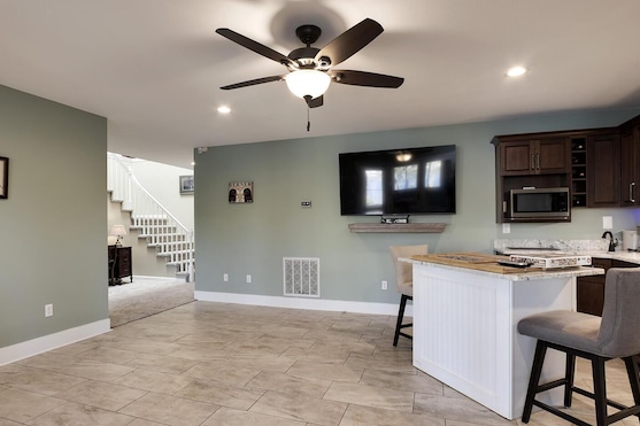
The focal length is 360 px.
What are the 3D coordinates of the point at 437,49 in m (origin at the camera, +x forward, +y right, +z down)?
(2.60, 0.84, -1.17)

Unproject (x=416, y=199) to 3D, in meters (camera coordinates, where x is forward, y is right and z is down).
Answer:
(4.60, 1.23, -0.17)

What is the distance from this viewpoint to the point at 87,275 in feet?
12.8

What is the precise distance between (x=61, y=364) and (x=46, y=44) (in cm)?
265

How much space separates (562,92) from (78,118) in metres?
4.97

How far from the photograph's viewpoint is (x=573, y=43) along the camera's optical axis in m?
2.52

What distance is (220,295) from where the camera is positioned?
5.60 metres

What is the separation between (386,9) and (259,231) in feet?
12.7

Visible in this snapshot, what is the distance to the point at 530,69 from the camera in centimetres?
295

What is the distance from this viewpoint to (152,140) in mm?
5150

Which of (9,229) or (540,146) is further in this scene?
(540,146)

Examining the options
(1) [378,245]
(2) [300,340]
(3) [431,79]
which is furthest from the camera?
(1) [378,245]

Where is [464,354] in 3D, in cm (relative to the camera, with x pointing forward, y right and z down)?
(257, 104, 102)

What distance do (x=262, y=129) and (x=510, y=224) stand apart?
132 inches

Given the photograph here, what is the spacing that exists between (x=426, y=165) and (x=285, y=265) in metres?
2.43

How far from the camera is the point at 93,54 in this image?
8.43 ft

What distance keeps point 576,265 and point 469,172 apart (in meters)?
2.40

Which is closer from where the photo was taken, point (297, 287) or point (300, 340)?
point (300, 340)

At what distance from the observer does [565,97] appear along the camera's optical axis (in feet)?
11.9

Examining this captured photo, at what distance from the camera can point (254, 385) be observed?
2.72 metres

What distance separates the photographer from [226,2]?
2016 mm

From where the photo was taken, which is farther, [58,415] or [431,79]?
[431,79]

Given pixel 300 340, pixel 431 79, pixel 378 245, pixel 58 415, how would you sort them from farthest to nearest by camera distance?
pixel 378 245
pixel 300 340
pixel 431 79
pixel 58 415
